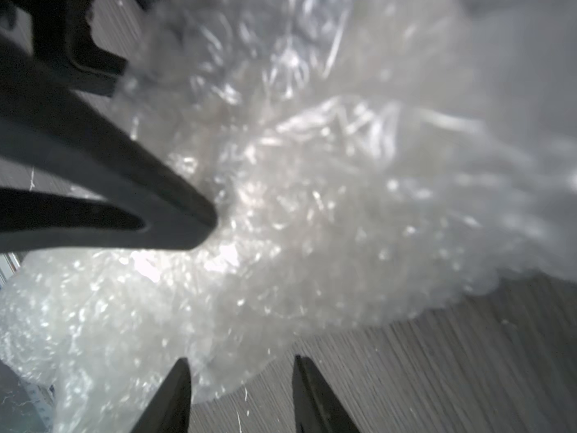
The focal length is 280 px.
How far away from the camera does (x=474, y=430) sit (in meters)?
0.128

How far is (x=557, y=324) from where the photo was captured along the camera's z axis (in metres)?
0.108

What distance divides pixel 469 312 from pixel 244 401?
0.133 meters

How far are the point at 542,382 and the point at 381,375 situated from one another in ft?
0.177

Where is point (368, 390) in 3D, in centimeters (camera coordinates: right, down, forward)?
(3.7, 7.7, 13.8)

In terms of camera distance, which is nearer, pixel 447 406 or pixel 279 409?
pixel 447 406

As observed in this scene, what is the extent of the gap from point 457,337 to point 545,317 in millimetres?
27

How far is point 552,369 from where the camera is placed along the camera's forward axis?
0.112 metres

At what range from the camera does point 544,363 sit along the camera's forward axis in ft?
0.369

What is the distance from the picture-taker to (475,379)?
122mm

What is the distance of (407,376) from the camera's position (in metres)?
0.131

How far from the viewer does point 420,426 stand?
0.135m

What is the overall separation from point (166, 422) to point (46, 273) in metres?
0.094

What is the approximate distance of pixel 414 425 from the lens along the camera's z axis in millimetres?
136

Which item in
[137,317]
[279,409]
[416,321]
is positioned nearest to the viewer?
[137,317]

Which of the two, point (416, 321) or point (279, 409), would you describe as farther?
point (279, 409)

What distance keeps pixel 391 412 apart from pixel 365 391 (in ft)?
0.044

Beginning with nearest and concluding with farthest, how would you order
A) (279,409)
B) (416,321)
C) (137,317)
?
(137,317) → (416,321) → (279,409)

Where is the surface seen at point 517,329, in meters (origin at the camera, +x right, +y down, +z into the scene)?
(0.080, 0.038, 0.112)

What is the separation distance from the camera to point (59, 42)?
0.084 metres

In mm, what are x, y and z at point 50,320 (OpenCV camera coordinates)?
(-109, 44, 112)

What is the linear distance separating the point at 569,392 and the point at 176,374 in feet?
0.445

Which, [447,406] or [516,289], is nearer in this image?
[516,289]
